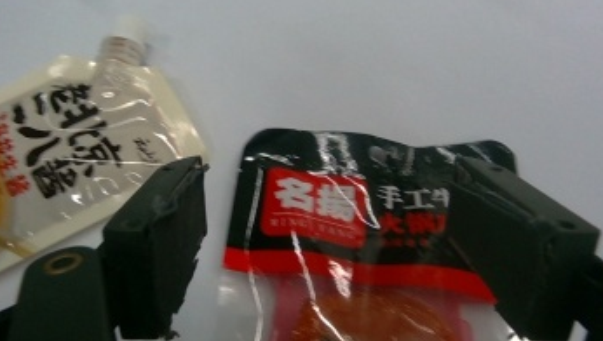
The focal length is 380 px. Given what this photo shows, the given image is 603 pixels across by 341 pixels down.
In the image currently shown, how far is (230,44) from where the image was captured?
208 millimetres

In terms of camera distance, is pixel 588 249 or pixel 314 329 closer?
pixel 588 249

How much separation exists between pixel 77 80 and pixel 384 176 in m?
0.152

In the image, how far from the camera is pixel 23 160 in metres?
0.157

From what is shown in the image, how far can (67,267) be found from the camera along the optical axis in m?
0.062

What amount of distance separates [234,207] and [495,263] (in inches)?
4.05

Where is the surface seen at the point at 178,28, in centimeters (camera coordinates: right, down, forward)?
(-7.0, -8.1, 21.3)

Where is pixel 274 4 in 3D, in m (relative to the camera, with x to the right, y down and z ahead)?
(-0.016, -0.099, 0.221)

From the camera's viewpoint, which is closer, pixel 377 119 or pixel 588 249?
pixel 588 249

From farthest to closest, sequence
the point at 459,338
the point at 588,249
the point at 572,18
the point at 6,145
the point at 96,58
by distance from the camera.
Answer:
the point at 572,18, the point at 96,58, the point at 6,145, the point at 459,338, the point at 588,249

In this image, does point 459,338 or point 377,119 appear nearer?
point 459,338

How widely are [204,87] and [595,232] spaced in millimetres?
172

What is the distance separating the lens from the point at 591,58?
204 mm

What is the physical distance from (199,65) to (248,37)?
3.2 centimetres

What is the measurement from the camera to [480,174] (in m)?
0.087

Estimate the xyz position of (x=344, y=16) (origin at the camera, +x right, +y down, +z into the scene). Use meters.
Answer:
(0.025, -0.089, 0.217)

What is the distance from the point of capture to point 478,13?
219mm

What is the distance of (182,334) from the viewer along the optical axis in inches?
5.75

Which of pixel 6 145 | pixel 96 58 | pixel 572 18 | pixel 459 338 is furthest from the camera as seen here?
pixel 572 18

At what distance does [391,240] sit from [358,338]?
3.7cm

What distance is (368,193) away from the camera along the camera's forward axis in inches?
6.07

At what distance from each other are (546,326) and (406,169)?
0.095 m

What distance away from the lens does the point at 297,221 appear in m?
0.150
